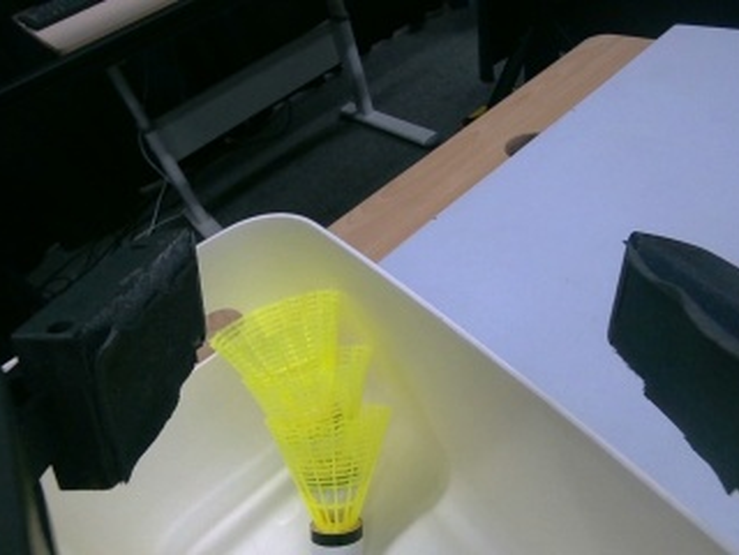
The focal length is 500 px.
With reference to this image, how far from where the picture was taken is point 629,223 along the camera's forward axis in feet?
1.239

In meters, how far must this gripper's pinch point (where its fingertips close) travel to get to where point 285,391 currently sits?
0.148

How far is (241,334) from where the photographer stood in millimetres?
249

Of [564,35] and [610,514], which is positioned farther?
[564,35]

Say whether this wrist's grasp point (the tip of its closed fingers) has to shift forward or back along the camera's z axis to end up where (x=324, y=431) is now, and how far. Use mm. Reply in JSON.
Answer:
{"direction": "forward", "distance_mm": 128}

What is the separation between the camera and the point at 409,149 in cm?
174.3

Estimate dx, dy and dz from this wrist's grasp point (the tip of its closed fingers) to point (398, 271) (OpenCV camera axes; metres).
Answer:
(0.013, -0.007, 0.290)

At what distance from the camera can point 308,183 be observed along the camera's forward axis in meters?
1.751

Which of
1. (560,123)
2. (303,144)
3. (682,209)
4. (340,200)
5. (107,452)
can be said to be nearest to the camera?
(107,452)

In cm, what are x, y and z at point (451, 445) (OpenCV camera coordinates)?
(4.1, 8.4, 25.1)

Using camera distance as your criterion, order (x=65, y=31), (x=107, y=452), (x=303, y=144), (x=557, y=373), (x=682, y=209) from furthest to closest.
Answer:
1. (x=303, y=144)
2. (x=65, y=31)
3. (x=682, y=209)
4. (x=557, y=373)
5. (x=107, y=452)

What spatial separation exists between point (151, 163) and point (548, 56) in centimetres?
124.7

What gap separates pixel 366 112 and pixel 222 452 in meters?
1.740

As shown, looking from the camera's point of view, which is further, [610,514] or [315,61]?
[315,61]

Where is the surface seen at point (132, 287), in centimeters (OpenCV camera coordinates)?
(-3.6, 0.2, 7.7)

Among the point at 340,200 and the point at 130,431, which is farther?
the point at 340,200

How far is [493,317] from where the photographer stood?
349mm

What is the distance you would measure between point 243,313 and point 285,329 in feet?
0.098

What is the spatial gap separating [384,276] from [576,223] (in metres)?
0.258

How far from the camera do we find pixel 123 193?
1594 mm

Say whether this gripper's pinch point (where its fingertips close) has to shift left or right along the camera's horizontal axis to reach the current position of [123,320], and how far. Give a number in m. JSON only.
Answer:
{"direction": "left", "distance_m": 0.046}

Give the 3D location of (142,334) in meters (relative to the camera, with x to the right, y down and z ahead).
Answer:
(-0.035, 0.009, 0.078)

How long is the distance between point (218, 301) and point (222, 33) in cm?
164.5

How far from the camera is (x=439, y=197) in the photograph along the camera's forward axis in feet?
1.583

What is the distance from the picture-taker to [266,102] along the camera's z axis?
174.5cm

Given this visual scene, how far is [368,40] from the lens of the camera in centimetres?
229.0

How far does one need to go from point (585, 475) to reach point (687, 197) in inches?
12.61
